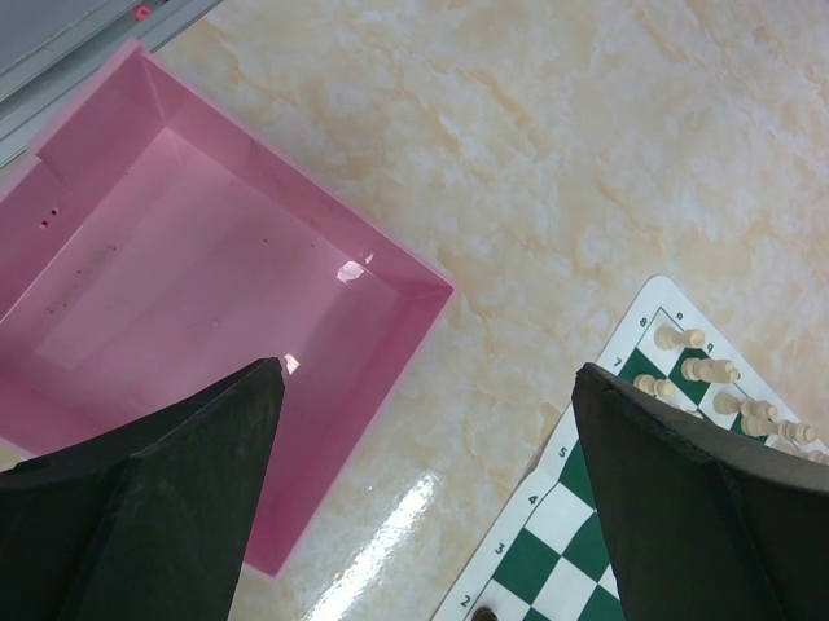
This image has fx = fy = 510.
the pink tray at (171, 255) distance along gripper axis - 10.7 cm.
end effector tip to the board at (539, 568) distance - 24.3 cm.
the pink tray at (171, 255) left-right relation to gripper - Left.
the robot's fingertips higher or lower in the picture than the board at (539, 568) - Higher.
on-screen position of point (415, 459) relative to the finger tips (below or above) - Below.
